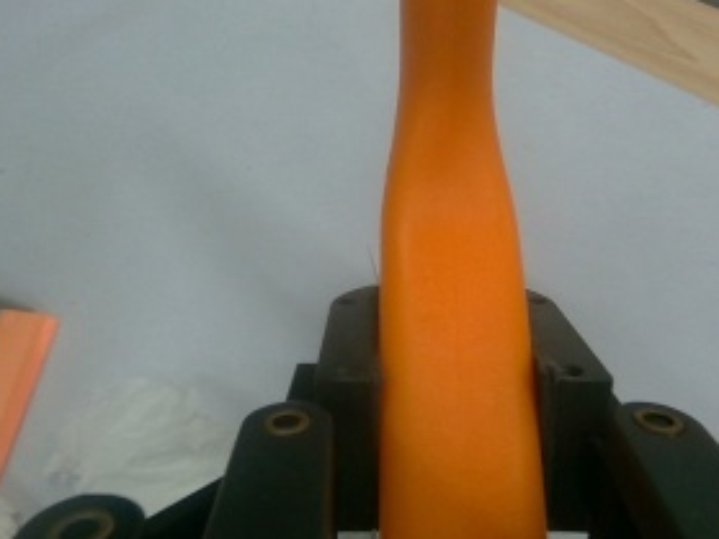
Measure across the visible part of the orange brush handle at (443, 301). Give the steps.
True span ~ 2.2 cm
Edges: (382, 304), (524, 299)
Apparent span = sqrt((524 - 382)**2 + (304 - 299)**2) = 142 px
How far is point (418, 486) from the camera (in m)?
0.07
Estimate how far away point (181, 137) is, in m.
0.22
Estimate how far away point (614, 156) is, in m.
0.21
